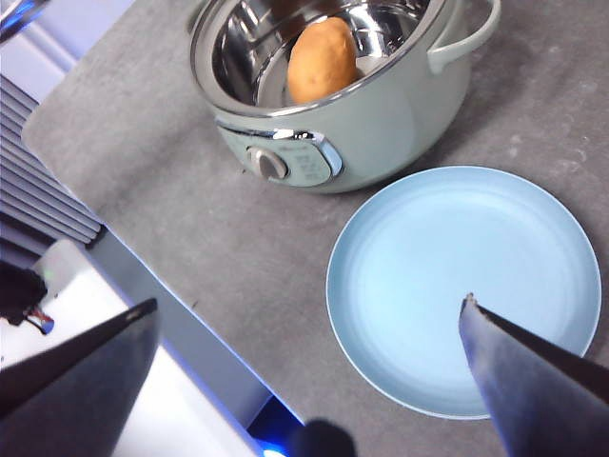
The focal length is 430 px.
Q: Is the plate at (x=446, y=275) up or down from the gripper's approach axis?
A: down
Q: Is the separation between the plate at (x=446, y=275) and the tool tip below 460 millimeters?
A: yes
